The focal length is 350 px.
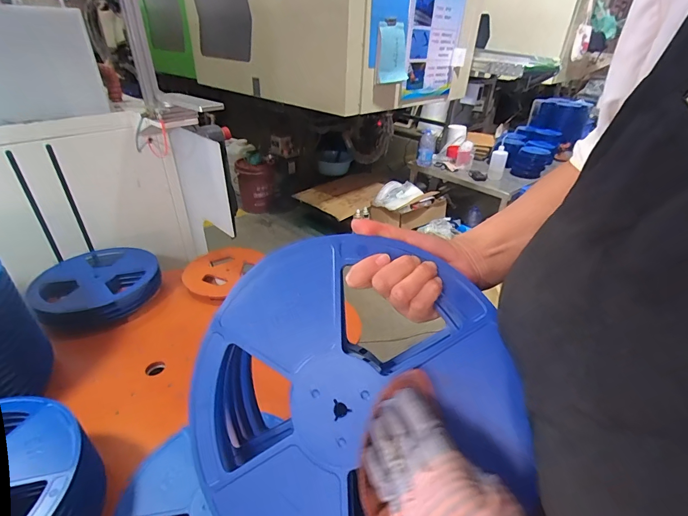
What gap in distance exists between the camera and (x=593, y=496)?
16.3cm

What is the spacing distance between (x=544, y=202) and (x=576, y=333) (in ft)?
0.631

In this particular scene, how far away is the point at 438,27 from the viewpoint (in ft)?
7.874

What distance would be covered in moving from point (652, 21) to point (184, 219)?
4.303 ft

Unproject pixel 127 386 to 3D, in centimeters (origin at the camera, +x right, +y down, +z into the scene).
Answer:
(-47.8, 28.5, 78.4)

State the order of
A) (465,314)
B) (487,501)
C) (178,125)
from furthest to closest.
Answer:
(178,125) > (465,314) > (487,501)

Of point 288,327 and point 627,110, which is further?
point 288,327

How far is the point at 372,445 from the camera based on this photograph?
0.963 feet

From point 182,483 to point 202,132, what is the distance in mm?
873

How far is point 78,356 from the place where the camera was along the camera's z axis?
86.8 cm

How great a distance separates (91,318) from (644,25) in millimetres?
1141

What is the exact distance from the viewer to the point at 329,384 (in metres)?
0.328

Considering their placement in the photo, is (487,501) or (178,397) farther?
(178,397)

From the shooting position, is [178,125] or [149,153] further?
[149,153]

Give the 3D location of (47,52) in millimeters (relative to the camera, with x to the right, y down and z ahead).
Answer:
(-792, -550, 947)

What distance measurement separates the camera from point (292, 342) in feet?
1.132

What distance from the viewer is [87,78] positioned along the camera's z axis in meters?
1.053

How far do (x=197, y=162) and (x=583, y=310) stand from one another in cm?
117.0

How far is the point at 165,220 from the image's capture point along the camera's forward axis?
123.8 centimetres

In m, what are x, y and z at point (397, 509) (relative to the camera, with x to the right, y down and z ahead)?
(0.040, 0.187, 0.263)

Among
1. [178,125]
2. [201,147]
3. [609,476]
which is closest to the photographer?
[609,476]

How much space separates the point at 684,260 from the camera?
0.144m

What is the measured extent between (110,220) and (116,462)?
752 mm
